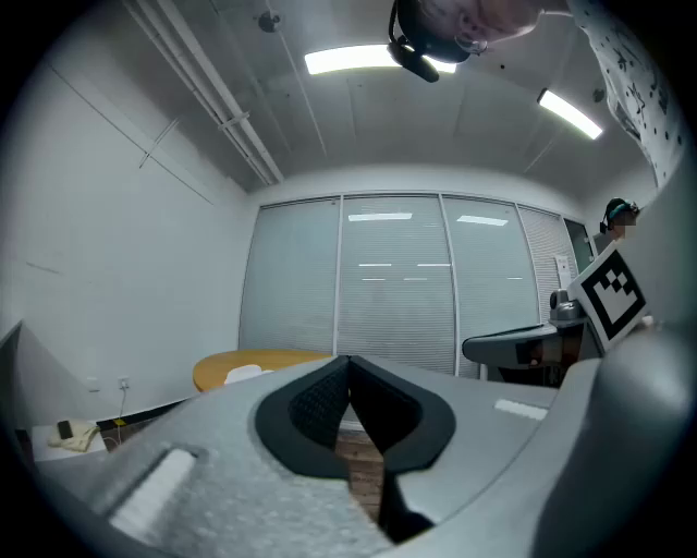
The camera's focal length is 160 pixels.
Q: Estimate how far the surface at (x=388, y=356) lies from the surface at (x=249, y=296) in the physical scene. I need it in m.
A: 1.57 metres
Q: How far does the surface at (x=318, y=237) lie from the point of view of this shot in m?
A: 1.75 metres
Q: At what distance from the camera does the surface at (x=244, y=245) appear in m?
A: 1.85 metres
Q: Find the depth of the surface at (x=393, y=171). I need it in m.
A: 1.85 metres
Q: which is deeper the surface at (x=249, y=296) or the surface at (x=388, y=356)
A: the surface at (x=249, y=296)
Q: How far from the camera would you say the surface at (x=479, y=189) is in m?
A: 1.64 metres
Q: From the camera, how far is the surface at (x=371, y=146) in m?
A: 2.01 metres
